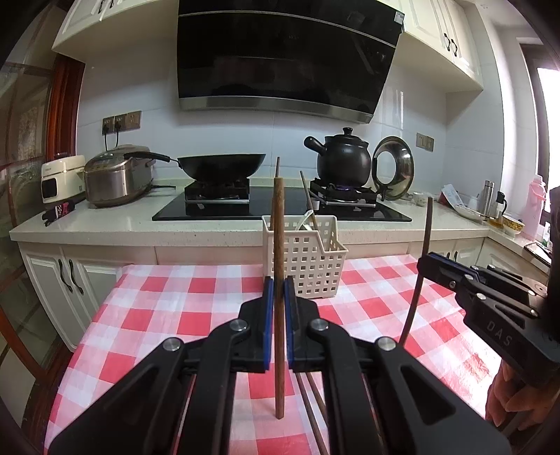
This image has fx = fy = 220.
Question: Does the gap between the lens and the black clay pot @ column 345, row 159 exceed 31 cm?
Answer: yes

Question: Given 130 cm, is the pan lid @ column 394, row 168 nearer the camera than that?
Answer: yes

Question: How much more distant than the brown wooden chopstick @ column 279, row 245 is the white perforated utensil basket @ column 315, row 259, in centimeters?
Answer: 24.9 cm

Question: Camera-to-red-and-white checked table @ column 168, row 308 range, in centimeters?
Answer: 34.4 cm

Question: Tell me how far into the scene the rice cooker @ column 117, row 177 sits, measured from the camera. I need it in centimeters.
Answer: 58.1 cm

Question: how far away is the kitchen counter @ column 105, row 224 from the camera in this shot
I need it in centimeters.
Answer: 45.6 cm

Question: Looking at this photo, what's the depth of the black wok @ column 221, row 166, in centimeters?
Answer: 60.1 cm

Question: Report the point-to-point distance between the red-and-white checked table @ column 168, row 308 and the kitchen counter @ column 105, row 224. I need it in centimeters.
Answer: 33.7 cm

